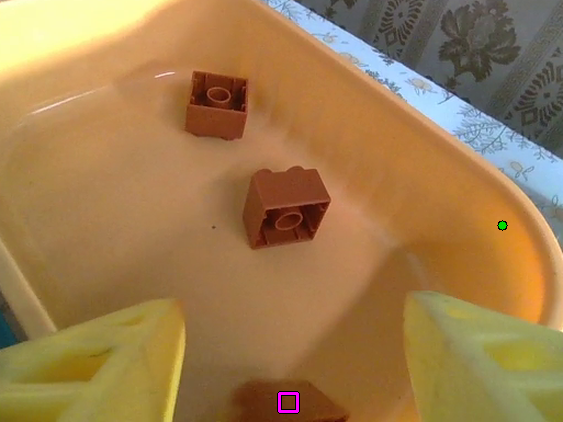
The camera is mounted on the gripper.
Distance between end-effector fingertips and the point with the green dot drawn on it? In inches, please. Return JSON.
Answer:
{"value_in": 4.5}
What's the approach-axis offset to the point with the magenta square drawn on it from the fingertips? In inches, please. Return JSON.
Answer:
{"value_in": 1.3}
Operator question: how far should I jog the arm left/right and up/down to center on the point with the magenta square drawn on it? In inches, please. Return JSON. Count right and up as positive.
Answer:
{"right_in": 0.0, "up_in": -3.1}
